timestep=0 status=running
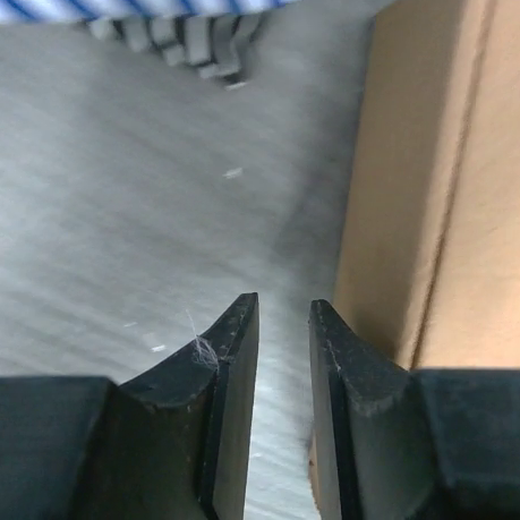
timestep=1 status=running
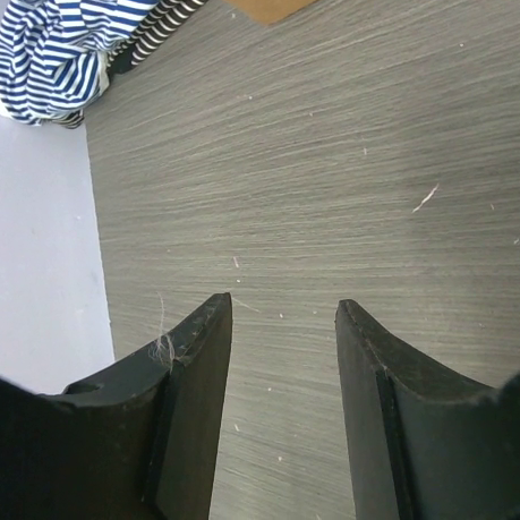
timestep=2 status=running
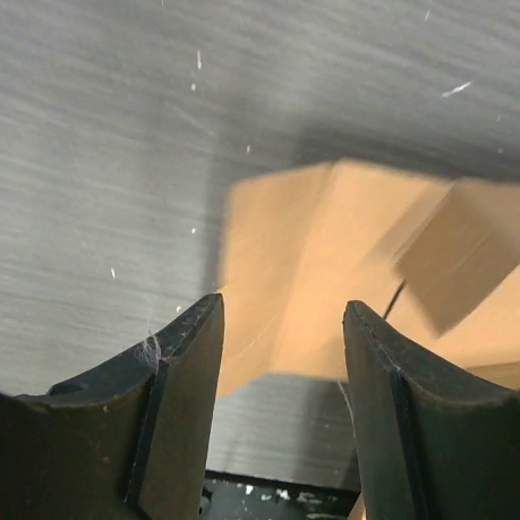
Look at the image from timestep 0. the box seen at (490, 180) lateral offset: Right: 1.9 in.
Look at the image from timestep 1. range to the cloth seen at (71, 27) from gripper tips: 14.5 in.
